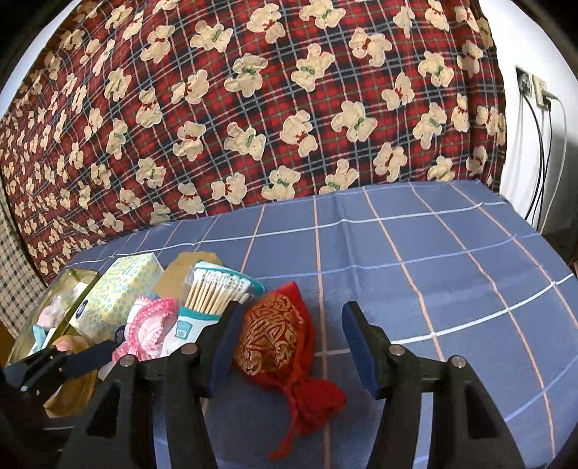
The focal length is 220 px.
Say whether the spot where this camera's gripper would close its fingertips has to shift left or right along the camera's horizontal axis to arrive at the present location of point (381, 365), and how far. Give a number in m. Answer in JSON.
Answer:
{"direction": "right", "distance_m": 0.032}

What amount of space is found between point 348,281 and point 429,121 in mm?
328

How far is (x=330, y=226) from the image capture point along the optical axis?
0.29 meters

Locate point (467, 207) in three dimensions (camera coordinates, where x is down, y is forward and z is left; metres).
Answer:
(-0.064, 0.262, -0.276)

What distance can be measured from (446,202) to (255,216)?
31.9cm

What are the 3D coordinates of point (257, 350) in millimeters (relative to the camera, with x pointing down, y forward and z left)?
(67, 133, 22)

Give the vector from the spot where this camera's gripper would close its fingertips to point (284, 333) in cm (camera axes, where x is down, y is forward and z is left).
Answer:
(2.1, 1.2, 0.6)

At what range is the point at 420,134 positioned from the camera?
1.004ft

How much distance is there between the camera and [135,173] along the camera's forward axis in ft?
1.14

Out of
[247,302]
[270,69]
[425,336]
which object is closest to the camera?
[425,336]

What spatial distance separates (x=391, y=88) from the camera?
0.26 m

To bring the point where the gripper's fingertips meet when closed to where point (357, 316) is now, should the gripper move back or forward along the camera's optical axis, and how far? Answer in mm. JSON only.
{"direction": "back", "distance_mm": 29}

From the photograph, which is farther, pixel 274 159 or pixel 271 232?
pixel 274 159

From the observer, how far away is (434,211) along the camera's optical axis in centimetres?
27.4

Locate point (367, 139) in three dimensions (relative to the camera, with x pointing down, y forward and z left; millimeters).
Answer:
(-183, 325, -126)

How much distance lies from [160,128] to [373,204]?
386 mm

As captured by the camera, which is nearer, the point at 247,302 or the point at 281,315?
the point at 281,315

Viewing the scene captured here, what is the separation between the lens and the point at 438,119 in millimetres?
282

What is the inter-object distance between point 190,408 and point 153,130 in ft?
1.38

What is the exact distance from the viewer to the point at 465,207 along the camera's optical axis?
10.35 inches

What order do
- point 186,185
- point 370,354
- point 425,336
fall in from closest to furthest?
point 370,354 → point 425,336 → point 186,185

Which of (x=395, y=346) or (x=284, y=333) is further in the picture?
(x=284, y=333)

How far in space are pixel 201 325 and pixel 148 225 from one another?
0.41m

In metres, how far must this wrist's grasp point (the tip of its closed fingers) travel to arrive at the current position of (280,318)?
0.03

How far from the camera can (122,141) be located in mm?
299

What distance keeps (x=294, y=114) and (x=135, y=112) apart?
29.2cm

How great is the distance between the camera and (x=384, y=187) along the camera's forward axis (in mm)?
357
